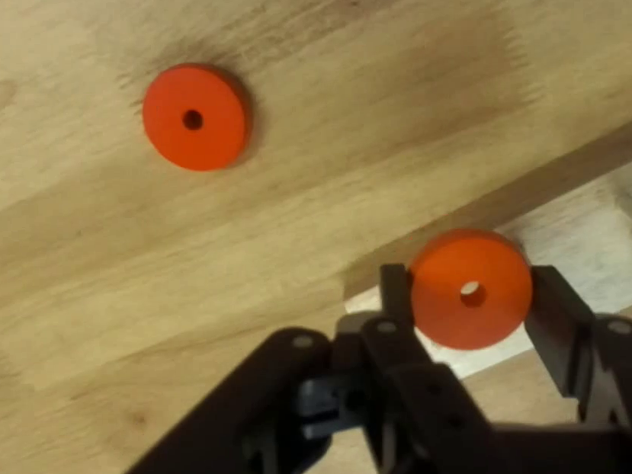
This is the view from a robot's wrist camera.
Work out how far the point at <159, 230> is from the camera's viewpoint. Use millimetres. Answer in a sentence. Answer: The point at <159, 230> appears at a camera distance of 227 mm.
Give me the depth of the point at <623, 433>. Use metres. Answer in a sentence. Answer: The point at <623, 433> sits 0.087 m from the camera.
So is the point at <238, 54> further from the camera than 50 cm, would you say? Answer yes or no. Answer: no
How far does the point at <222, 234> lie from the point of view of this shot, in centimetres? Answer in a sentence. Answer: Along the camera's viewing axis, the point at <222, 234> is 22.4 cm out.
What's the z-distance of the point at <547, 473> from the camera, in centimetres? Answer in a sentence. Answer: The z-distance from the camera to the point at <547, 473> is 8.3 cm.
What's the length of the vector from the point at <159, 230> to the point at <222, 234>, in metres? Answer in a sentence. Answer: The point at <159, 230> and the point at <222, 234> are 0.025 m apart.
